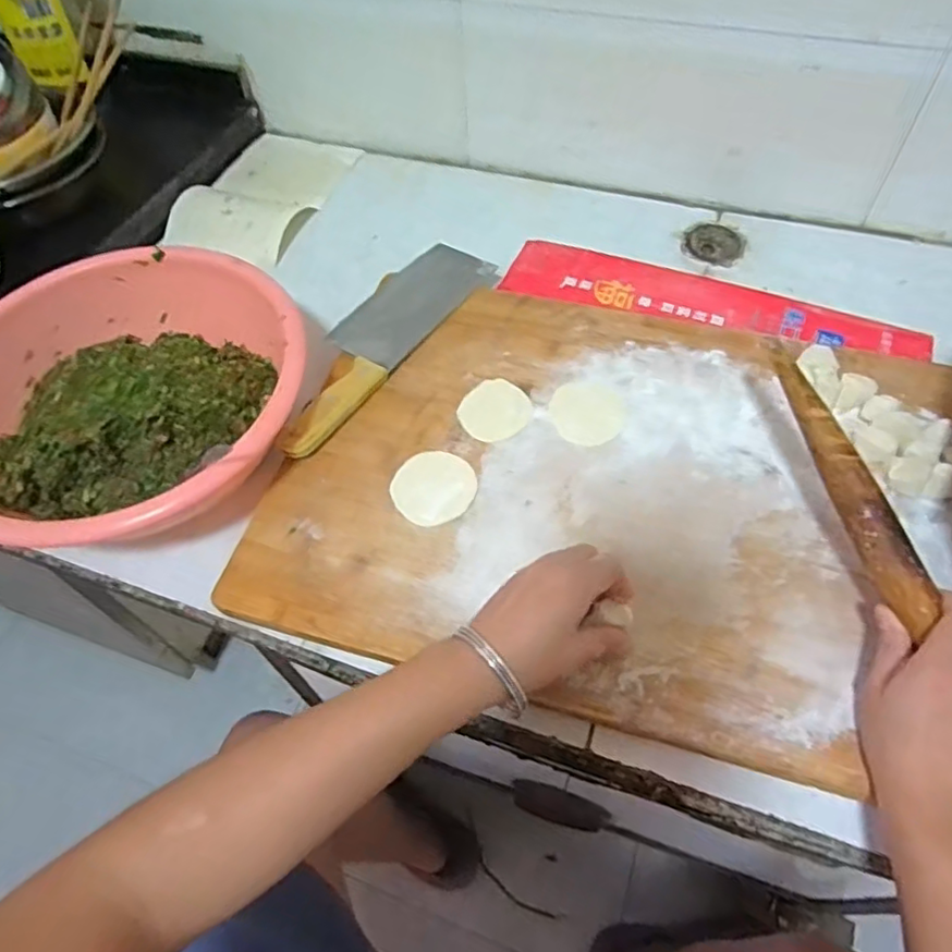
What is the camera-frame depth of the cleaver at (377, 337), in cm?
60.9
